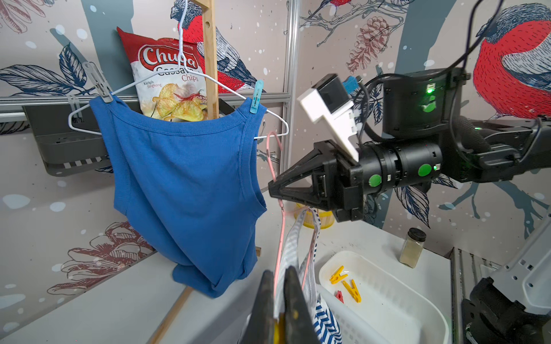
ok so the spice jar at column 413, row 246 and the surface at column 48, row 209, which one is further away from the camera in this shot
the spice jar at column 413, row 246
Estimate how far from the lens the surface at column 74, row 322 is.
around 16.4 in
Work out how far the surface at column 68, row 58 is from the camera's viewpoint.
around 15.6 in
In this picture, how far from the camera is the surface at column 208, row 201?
around 15.7 in
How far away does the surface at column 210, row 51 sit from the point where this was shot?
around 15.8 in
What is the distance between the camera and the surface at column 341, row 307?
around 14.4 in
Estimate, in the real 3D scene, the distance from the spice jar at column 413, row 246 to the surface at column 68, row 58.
around 37.2 in
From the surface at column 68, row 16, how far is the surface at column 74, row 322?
around 23.4 in
